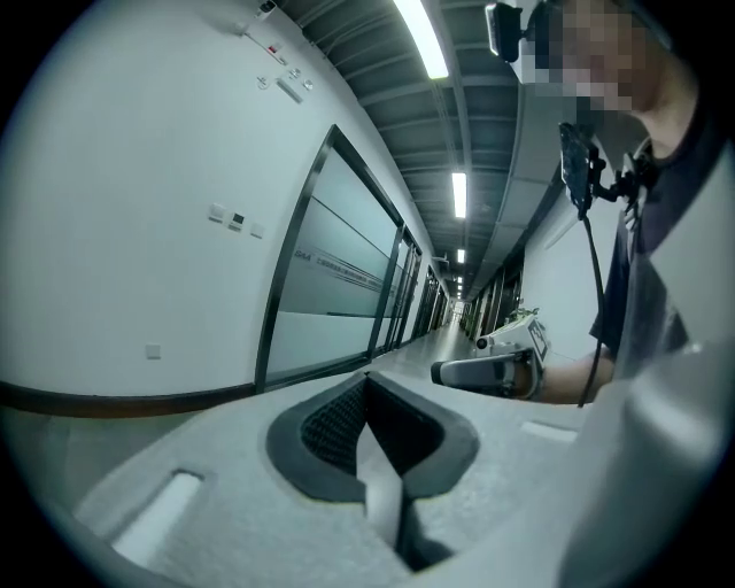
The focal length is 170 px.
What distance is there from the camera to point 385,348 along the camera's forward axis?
3.539 metres

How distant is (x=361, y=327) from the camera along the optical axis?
2631 mm

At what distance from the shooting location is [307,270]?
158.8cm

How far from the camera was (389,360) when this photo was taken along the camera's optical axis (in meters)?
3.205

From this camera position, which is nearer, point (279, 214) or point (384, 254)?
point (279, 214)

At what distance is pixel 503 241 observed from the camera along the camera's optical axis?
305.9cm

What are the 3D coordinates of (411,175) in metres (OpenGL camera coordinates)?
(0.753, 1.944, -2.563)

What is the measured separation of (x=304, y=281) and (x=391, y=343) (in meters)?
2.727

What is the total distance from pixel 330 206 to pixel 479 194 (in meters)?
2.521

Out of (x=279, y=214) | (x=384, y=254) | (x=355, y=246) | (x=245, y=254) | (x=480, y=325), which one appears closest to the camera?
(x=245, y=254)

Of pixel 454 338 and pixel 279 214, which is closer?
pixel 279 214

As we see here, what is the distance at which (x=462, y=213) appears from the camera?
2.763 metres

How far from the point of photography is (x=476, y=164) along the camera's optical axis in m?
1.885

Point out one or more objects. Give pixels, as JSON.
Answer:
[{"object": "glass partition", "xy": [334, 288]}]

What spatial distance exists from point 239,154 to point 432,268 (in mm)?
4619

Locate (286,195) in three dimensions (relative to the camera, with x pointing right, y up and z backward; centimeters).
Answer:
(-62.4, 73.6, -118.1)

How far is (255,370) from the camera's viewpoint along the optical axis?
1.249 m

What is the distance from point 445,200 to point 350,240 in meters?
2.205
